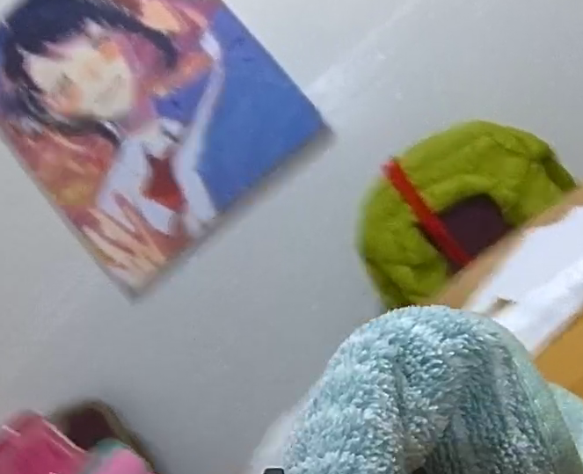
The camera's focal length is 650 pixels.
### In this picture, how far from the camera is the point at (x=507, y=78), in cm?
The depth is 159.7 centimeters.

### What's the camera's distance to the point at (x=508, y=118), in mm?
Around 1603 millimeters.

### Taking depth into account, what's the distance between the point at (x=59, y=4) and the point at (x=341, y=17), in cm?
approx 77.6 centimeters

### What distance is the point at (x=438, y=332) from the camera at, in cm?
Somewhere near 12.6 centimeters.

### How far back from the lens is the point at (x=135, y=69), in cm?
The camera is 167.2 centimeters from the point at (x=135, y=69).

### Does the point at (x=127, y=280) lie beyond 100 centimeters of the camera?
Yes.

